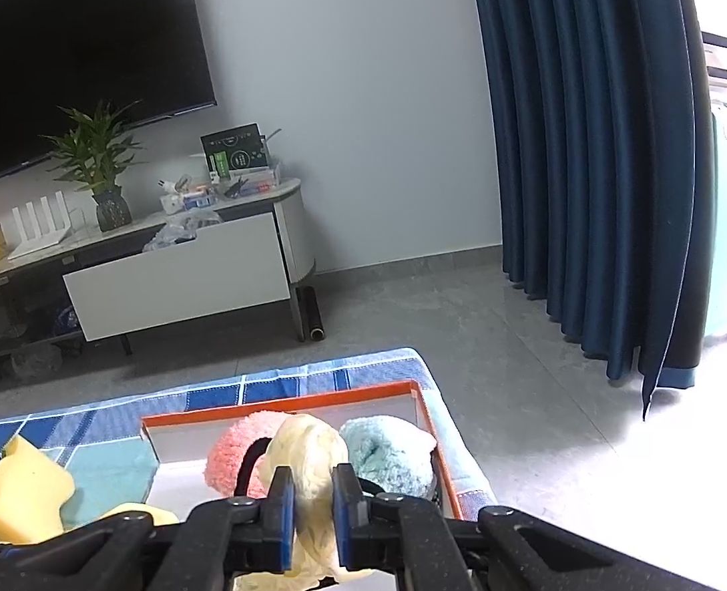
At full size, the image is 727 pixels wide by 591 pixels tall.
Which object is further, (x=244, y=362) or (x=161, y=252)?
(x=244, y=362)

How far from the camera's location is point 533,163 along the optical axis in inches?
52.83

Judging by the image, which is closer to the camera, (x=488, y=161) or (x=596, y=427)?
(x=596, y=427)

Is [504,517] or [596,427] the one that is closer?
[504,517]

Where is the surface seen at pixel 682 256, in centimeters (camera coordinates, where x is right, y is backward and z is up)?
(58.3, -77.0, 8.9)

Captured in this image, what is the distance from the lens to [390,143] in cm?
162.3

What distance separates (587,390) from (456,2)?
1.29 meters

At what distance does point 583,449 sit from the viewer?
0.87 m

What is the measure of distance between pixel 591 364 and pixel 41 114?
1.79 m

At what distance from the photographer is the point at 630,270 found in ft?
3.08

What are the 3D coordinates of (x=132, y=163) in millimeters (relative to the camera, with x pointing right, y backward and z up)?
(-672, -1333, 410)

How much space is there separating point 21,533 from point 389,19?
65.49 inches

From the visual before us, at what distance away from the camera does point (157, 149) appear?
4.900 feet

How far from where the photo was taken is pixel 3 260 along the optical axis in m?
1.40

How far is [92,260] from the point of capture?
1.27 metres

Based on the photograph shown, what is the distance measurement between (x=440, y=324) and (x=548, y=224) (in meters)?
0.44

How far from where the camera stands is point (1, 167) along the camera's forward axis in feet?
4.42

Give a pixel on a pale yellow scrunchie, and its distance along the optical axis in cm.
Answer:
(311, 474), 12.3 cm
